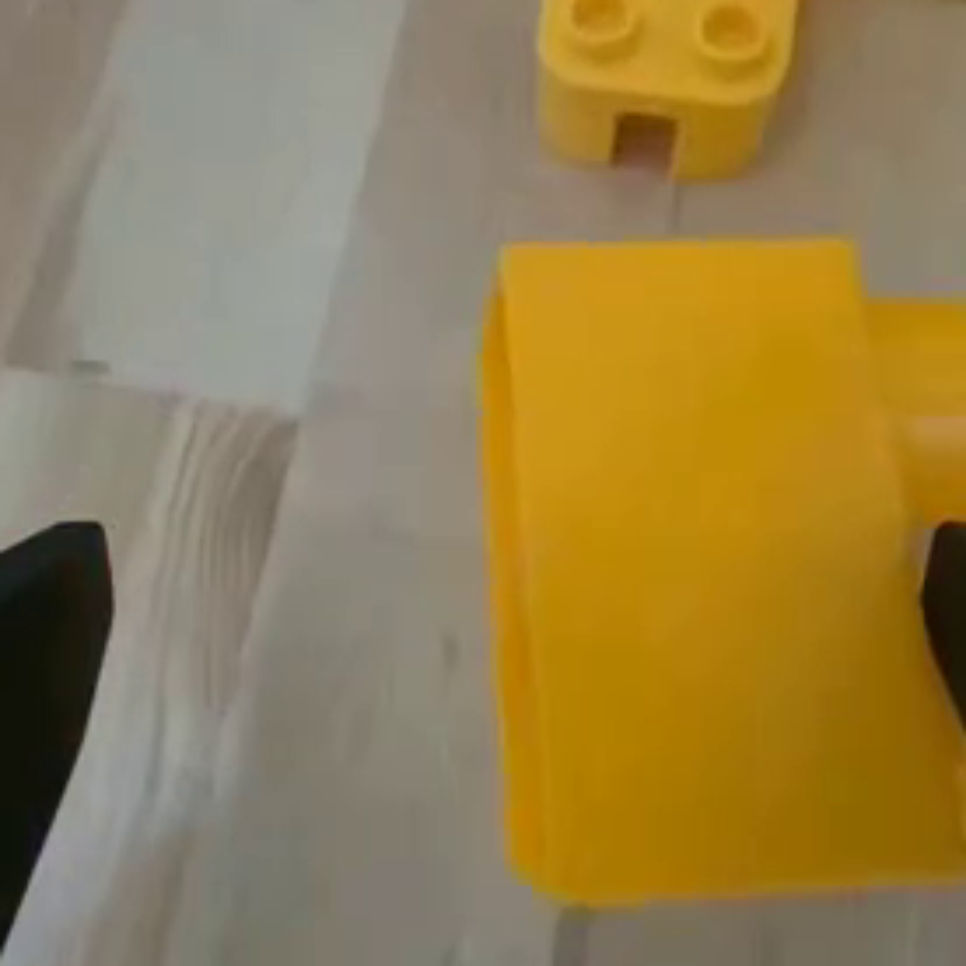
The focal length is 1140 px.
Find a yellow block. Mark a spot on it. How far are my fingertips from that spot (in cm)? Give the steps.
Where the fingertips would meet: at (532, 583), depth ≈ 11.0 cm
Yellow block: at (719, 568), depth ≈ 11.1 cm
Ahead = object depth - fingertip depth = 11.1 - 11.0 = 0.1 cm
Right of the fingertips ≈ 1.8 cm
Down from the fingertips ≈ -0.1 cm
Total distance = sqrt(ahead^2 + right^2 + down^2) = sqrt(0.1^2 + 1.8^2 + (-0.1)^2) = 1.8 cm
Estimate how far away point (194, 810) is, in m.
0.14
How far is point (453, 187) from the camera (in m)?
0.16
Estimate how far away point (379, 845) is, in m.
0.13
